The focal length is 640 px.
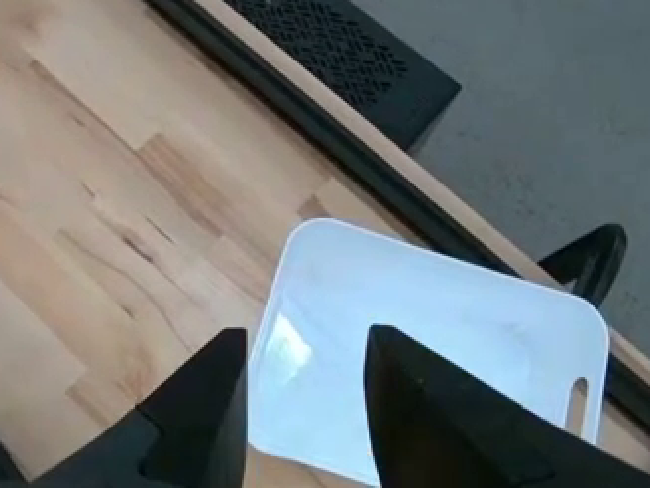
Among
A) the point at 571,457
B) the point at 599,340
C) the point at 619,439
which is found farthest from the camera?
the point at 619,439

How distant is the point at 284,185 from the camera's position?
47.1 cm

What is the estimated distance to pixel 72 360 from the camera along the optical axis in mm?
406

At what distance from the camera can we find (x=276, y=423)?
41.1 cm

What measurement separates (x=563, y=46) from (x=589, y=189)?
366 mm

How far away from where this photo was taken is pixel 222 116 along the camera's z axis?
481 mm

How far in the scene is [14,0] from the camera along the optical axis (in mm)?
482

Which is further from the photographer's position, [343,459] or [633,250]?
[633,250]

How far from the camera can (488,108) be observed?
4.887 feet

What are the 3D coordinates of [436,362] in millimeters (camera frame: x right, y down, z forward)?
(15, 17, 93)

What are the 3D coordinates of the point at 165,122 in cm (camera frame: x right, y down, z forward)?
(-12.1, -9.2, 47.2)

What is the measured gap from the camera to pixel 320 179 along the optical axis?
478 mm

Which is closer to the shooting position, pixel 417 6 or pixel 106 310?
pixel 106 310

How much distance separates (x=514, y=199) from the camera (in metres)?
1.424

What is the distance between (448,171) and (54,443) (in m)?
1.155

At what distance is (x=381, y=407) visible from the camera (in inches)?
3.77

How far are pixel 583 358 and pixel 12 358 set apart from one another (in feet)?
1.174

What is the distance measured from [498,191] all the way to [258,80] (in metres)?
1.029

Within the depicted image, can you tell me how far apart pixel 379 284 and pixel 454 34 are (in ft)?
4.104

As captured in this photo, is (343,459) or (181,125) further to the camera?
(181,125)

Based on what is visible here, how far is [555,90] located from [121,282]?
1.342 metres

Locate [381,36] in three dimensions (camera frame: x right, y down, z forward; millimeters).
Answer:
(71, -270, 849)

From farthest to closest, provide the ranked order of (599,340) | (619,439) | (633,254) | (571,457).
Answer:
(633,254) → (619,439) → (599,340) → (571,457)
